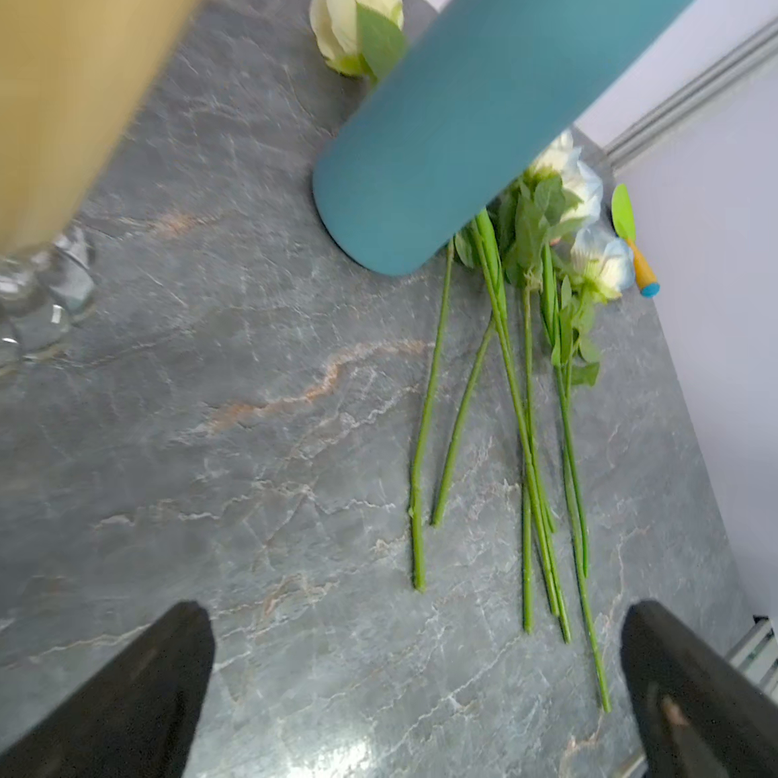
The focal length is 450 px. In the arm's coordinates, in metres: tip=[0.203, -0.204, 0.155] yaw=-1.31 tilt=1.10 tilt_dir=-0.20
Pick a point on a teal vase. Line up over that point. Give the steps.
Teal vase: at (527, 46)
Spot straight below the gripper: (190, 618)
Error right in the image ≈ 0.050 m
Error up in the image ≈ 0.213 m
Image right, in the arm's axes = (cos(yaw), sin(yaw)) = (cos(-1.31), sin(-1.31)) = (0.258, -0.966)
Image up, in the arm's axes = (-sin(yaw), cos(yaw)) = (0.966, 0.258)
Move = error right * image right + error up * image up = 0.050 * (0.258, -0.966) + 0.213 * (0.966, 0.258) = (0.219, 0.007) m
Target = tip + move = (0.203, -0.204) + (0.219, 0.007) = (0.422, -0.197) m
Distance to move = sqrt(0.219^2 + 0.007^2) = 0.219 m
Lined up before moving (within 0.02 m)? 0.219 >= 0.02, so no
